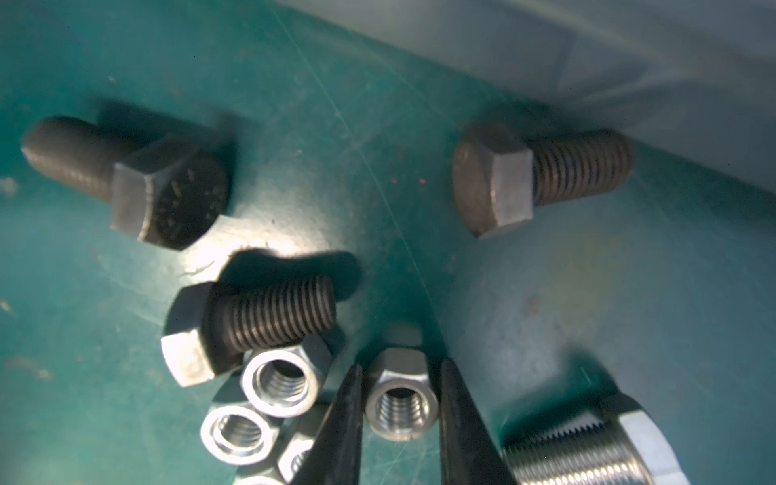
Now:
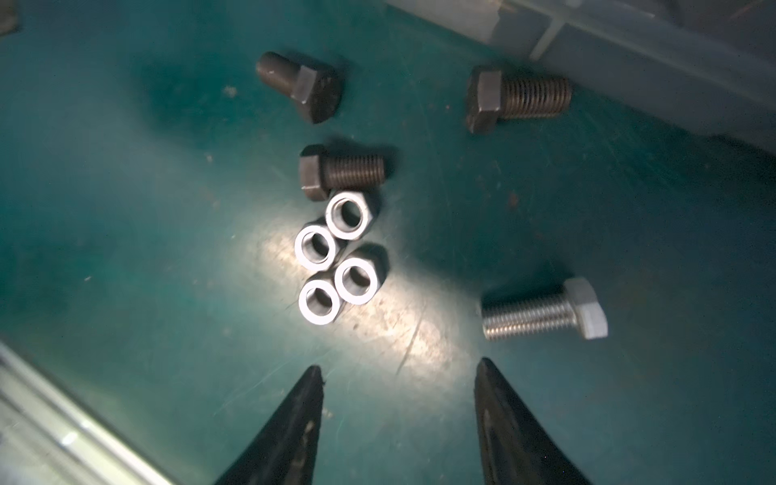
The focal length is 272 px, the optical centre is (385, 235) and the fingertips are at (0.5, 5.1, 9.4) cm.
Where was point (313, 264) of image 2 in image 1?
[239, 456]
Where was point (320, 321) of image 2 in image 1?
out of view
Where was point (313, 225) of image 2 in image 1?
[226, 406]
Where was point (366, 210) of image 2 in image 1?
[310, 366]
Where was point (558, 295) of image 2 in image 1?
[607, 432]
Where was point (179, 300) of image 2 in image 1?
out of view
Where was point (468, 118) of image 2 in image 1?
[460, 204]
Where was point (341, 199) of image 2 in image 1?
[264, 363]
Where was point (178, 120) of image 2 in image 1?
out of view
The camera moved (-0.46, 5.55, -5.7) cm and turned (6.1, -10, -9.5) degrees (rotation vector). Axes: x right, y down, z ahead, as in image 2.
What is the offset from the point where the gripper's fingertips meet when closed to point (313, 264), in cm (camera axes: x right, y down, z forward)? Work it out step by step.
Same point in image 1: (239, 456)
Lens distortion: small
Without the rotation = (239, 456) rotated by (-6.1, 10, 9.5) degrees = (250, 461)
Shift in y = 461 - 264 = 197 px
Pixels from centre = 461 - 235 = 226 px
Depth = (focal length × move down - pixels from centre × move ahead) / shift = (272 × 5.55 - 226 × (-5.7)) / 197 = (1509.6 - (-1288.2)) / 197 = 2797.8 / 197 = 14.2 cm
Right of the camera = (x - centre x) × depth / focal length = (313 - 385) × 14.2 / 272 = -3.8 cm
Down from the camera = (y - centre y) × depth / focal length = (264 - 235) × 14.2 / 272 = 1.5 cm
From the fingertips = (right, down, depth) - fingertips = (-3.8, 1.5, 14.2) - (0.5, 5.1, 9.4) = (-4.3, -3.6, 4.8) cm
Between the fingers? no
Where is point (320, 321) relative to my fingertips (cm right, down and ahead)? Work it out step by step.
Same point in image 1: out of view, so can't triangulate
Depth ≈ 14.8 cm
Right of the camera ≈ -3.6 cm
Down from the camera ≈ 4.4 cm
From the fingertips = (right, down, depth) - fingertips = (-3.6, 4.4, 14.8) - (0.5, 5.1, 9.4) = (-4.1, -0.7, 5.4) cm
Between the fingers? no
